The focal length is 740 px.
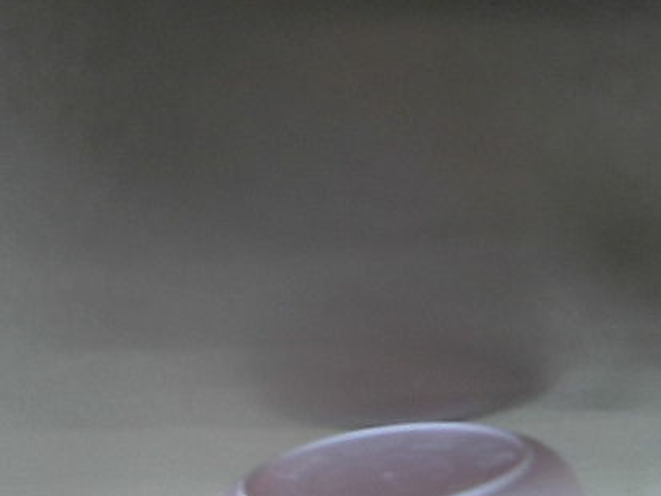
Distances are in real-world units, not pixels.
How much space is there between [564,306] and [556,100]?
3.4 cm

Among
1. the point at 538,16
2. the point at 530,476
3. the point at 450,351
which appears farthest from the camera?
the point at 530,476

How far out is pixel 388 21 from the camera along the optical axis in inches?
1.35

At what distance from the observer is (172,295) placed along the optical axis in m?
0.065

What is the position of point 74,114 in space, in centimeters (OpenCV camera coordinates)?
(-1.4, -0.7, 4.0)

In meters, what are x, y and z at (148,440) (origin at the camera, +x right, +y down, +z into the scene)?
(-0.032, 0.034, 0.138)

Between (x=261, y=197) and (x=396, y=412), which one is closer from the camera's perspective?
(x=261, y=197)

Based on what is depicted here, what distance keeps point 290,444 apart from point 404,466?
0.037 m

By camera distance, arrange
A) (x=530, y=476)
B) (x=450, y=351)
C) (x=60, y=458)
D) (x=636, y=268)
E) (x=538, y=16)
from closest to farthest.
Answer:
1. (x=538, y=16)
2. (x=636, y=268)
3. (x=450, y=351)
4. (x=530, y=476)
5. (x=60, y=458)

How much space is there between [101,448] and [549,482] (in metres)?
0.084

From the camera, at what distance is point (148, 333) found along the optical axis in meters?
0.075

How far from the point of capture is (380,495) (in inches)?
4.39

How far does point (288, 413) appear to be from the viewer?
0.387 feet

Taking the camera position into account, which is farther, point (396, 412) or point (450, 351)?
point (396, 412)

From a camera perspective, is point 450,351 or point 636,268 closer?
point 636,268

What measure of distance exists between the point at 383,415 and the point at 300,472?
1.6 cm

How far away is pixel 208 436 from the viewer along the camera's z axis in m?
0.136

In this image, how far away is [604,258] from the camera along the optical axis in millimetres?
59

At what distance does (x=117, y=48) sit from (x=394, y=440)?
9.8cm

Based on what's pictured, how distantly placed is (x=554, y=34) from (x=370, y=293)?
0.034 metres

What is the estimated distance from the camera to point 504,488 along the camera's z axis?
10.5 cm

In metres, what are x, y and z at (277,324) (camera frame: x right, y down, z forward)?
(-0.005, 0.007, 0.073)

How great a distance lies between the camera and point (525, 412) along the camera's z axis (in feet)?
0.398
